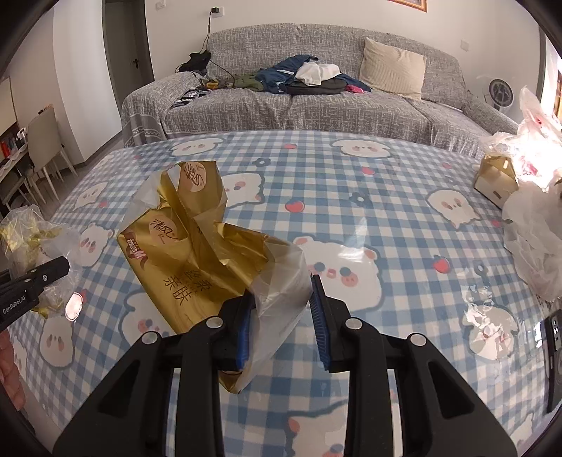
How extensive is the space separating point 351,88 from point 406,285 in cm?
109.5

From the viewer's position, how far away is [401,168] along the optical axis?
1.074ft

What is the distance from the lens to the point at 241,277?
10.4 cm

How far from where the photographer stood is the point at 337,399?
12.1 centimetres

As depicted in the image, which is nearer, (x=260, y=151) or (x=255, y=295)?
(x=255, y=295)

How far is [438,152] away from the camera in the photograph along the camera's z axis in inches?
15.25

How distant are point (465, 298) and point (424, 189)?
185 millimetres

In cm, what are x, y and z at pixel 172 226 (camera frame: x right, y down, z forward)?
(-7.5, -0.2, 12.9)

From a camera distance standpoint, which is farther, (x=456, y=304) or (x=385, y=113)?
(x=385, y=113)

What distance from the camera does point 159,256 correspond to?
0.127 meters

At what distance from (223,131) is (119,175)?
648 millimetres

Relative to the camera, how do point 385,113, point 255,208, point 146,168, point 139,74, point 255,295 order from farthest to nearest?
1. point 139,74
2. point 385,113
3. point 146,168
4. point 255,208
5. point 255,295

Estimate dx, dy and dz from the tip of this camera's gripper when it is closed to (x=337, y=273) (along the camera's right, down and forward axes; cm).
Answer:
(4.7, 0.5, 6.9)

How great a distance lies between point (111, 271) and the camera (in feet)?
0.647

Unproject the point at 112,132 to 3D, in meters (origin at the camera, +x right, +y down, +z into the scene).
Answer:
(-2.253, -1.251, 1.917)

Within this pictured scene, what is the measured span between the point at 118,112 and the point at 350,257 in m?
3.266

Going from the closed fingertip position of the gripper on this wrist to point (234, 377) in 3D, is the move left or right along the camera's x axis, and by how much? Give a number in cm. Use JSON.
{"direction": "left", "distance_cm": 2.9}

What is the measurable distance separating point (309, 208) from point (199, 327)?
20.8cm

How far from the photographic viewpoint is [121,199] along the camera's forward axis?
29.2 cm

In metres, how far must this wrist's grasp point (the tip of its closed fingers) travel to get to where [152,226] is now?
0.102

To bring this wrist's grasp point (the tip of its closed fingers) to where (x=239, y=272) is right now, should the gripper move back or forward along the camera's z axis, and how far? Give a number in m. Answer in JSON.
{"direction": "back", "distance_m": 0.024}

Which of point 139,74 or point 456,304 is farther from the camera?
point 139,74

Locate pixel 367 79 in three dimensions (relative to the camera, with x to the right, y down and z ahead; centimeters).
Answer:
(50.1, -92.9, 104.2)

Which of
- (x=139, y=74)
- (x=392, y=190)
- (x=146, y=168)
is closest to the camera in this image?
(x=392, y=190)

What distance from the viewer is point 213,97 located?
89.9cm

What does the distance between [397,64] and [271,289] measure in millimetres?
1500

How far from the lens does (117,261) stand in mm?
207
